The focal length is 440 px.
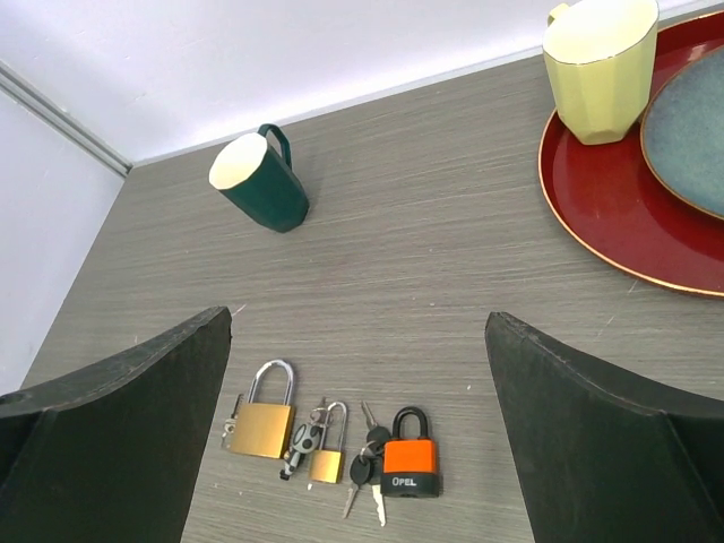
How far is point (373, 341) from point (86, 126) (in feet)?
2.559

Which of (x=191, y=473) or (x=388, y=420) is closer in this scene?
(x=191, y=473)

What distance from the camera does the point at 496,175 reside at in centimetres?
47.7

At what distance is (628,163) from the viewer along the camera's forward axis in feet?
1.337

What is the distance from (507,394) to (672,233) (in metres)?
0.320

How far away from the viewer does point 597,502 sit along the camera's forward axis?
80mm

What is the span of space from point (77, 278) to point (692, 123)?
0.905 m

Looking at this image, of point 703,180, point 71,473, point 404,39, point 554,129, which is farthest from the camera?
point 404,39

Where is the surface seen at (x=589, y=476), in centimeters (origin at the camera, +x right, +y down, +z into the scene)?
(4.3, 3.9, 8.2)

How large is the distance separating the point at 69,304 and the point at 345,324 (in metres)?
0.558

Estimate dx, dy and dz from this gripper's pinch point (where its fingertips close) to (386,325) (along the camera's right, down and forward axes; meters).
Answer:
(0.026, 0.037, 0.301)

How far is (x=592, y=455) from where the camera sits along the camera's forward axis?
0.082 m

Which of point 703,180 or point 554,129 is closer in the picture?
point 703,180

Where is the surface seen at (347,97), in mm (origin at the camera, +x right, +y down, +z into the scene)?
(-25, -268, 684)

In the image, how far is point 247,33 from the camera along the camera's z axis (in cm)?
62.0

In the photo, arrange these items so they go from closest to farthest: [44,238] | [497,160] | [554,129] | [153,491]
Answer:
1. [153,491]
2. [554,129]
3. [497,160]
4. [44,238]

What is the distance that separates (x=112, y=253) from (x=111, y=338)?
18.8cm

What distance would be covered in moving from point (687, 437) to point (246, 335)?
1.676 ft

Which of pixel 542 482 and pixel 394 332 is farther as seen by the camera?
pixel 394 332

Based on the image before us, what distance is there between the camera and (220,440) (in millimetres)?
475

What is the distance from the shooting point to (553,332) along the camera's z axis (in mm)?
374

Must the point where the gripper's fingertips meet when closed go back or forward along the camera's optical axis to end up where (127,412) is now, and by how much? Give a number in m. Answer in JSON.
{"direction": "back", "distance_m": 0.063}

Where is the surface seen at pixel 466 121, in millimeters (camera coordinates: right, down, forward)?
(125, -181, 536)

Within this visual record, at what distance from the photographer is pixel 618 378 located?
3.47 inches

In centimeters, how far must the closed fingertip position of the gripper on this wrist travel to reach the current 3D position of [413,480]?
24.6

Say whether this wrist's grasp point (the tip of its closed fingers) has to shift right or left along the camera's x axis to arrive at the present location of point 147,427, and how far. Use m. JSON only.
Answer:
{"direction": "left", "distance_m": 0.044}

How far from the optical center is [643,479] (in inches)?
2.64
